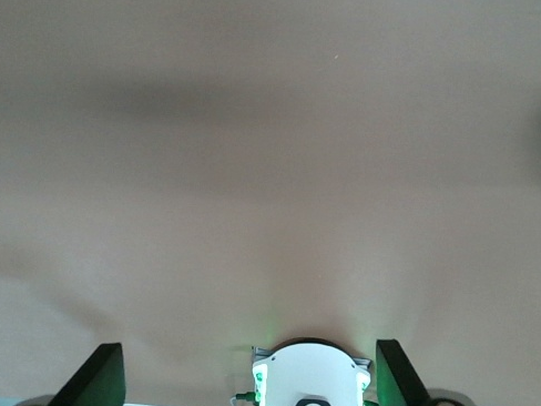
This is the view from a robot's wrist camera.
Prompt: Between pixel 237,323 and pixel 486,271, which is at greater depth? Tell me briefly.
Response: Between pixel 237,323 and pixel 486,271, the greater distance from the camera belongs to pixel 237,323.

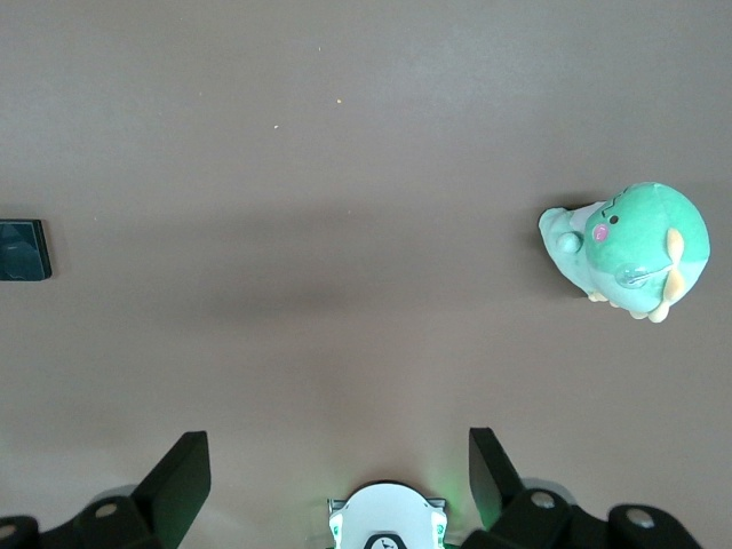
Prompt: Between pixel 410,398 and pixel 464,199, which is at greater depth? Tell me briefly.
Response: Between pixel 410,398 and pixel 464,199, the greater distance from the camera belongs to pixel 410,398.

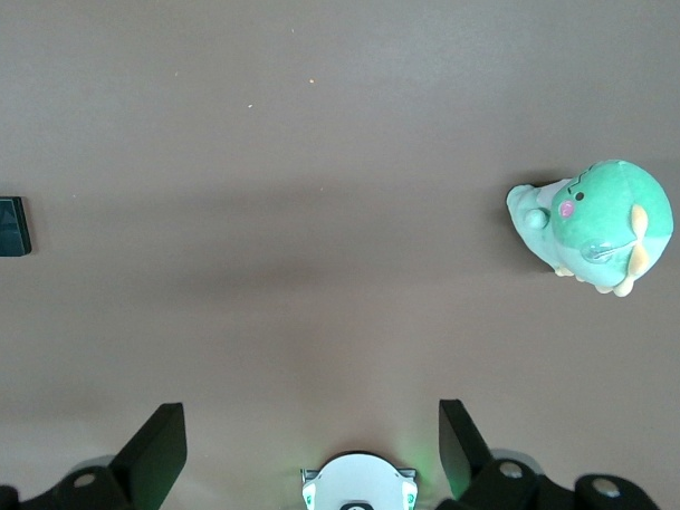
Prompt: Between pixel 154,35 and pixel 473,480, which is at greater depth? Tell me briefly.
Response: Between pixel 154,35 and pixel 473,480, the greater distance from the camera belongs to pixel 154,35.

